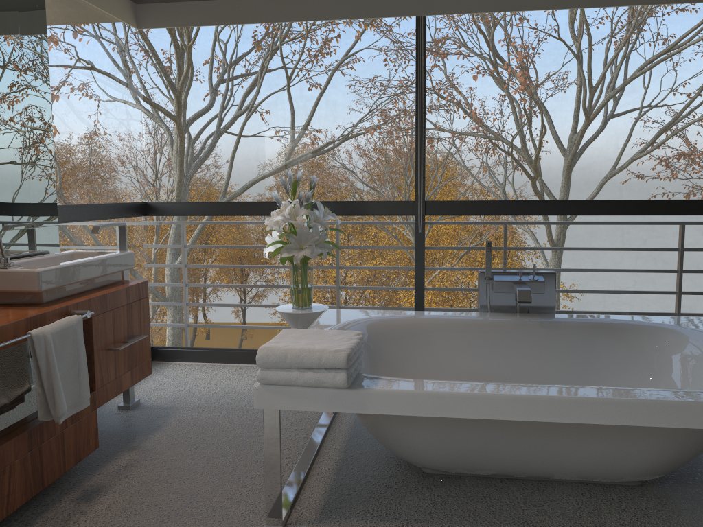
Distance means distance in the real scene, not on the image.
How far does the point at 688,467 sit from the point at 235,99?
5088mm

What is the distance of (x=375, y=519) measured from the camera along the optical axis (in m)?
2.13

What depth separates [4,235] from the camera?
270 cm

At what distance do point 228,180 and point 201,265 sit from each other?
8490 mm

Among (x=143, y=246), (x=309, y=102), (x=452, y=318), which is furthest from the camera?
(x=143, y=246)

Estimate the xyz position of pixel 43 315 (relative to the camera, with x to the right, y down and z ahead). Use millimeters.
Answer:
(-1134, 213, 2242)

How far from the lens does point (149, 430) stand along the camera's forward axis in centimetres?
294

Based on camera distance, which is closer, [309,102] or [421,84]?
[421,84]

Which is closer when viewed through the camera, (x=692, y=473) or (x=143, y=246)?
(x=692, y=473)

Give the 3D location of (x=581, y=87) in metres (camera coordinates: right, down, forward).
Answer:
(6.00, -4.44, 15.91)

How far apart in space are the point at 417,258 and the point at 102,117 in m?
3.52

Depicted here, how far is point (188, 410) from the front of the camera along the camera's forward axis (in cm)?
322

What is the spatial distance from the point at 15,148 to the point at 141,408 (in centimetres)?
144

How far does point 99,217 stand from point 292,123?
12.2 metres

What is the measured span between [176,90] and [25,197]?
13278 millimetres

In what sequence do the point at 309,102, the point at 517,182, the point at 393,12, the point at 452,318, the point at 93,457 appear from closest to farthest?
the point at 93,457 → the point at 452,318 → the point at 393,12 → the point at 517,182 → the point at 309,102

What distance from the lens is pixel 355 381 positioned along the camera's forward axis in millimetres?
2053

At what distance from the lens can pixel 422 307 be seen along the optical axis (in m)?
3.83

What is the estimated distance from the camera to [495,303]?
325cm

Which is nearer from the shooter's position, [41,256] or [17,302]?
[17,302]

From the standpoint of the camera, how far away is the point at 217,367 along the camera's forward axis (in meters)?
3.99

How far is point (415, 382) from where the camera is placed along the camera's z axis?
2.04 meters

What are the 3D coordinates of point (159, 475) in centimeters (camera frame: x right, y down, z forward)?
(-78, 89, 248)
